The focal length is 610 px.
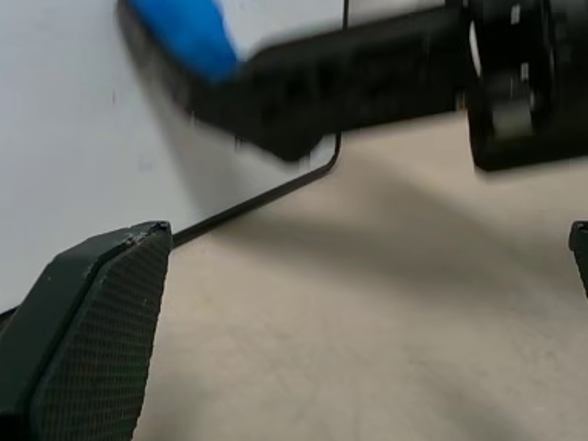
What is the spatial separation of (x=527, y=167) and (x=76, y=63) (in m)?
0.118

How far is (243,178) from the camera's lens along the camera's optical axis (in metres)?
0.235

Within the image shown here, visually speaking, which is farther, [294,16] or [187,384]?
[294,16]

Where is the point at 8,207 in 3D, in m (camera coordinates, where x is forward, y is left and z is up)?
(0.146, 0.068, 0.003)

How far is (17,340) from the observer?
67 mm

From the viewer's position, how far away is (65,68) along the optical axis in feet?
0.498

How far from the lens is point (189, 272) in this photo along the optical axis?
0.666 feet

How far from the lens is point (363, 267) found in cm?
22.6

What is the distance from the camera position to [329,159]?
0.296 m

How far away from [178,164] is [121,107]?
33mm

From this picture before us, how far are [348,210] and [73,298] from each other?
0.201 m

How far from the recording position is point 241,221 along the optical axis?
24.1cm

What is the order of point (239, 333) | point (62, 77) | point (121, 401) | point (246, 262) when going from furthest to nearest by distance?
point (246, 262)
point (239, 333)
point (62, 77)
point (121, 401)

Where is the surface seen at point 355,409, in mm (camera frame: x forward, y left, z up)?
(160, -16, -49)

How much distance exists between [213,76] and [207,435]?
3.60 inches

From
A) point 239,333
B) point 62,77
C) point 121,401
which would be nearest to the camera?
point 121,401

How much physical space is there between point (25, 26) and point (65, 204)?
46 mm

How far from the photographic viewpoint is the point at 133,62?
172 mm

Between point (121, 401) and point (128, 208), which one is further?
point (128, 208)

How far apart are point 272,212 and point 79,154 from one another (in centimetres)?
10.3

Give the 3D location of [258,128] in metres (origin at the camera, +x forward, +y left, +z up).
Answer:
(0.165, 0.010, 0.025)

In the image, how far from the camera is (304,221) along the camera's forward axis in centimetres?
25.1

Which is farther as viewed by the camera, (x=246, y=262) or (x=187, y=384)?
(x=246, y=262)
